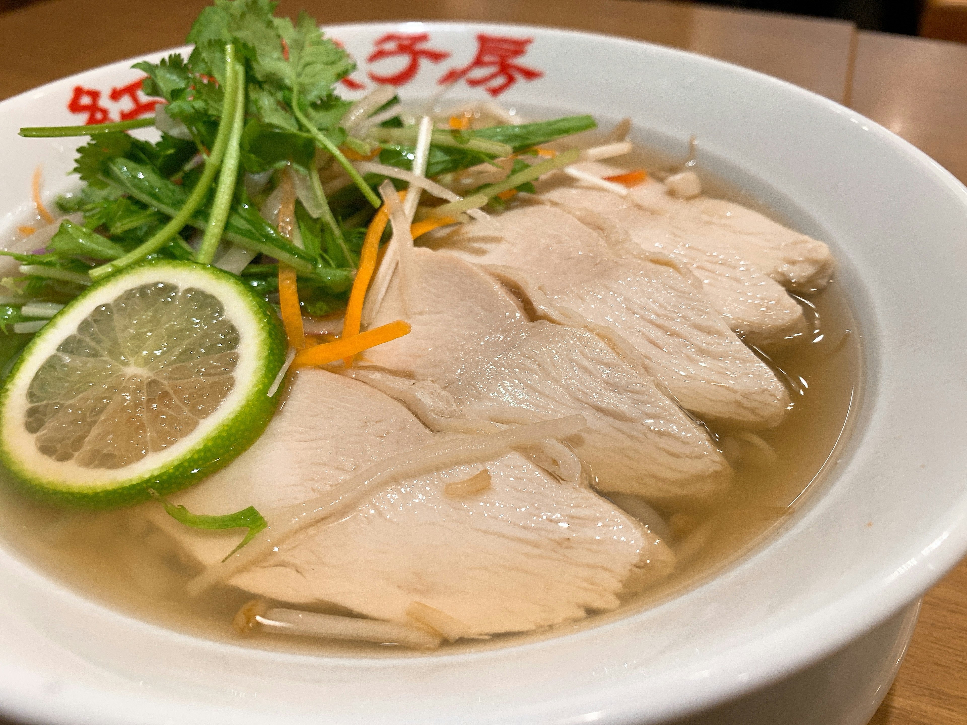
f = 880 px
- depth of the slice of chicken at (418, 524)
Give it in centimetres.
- Roughly 15.0 cm from the viewpoint.
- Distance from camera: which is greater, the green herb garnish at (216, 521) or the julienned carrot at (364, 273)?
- My answer is the julienned carrot.
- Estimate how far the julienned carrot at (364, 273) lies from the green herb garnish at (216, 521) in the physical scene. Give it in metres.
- 0.060 m
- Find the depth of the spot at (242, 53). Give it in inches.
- It's 7.4 in away.
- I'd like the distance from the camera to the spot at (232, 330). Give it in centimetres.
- Close to 16.3 cm.
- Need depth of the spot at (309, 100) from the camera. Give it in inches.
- 7.6 in from the camera.
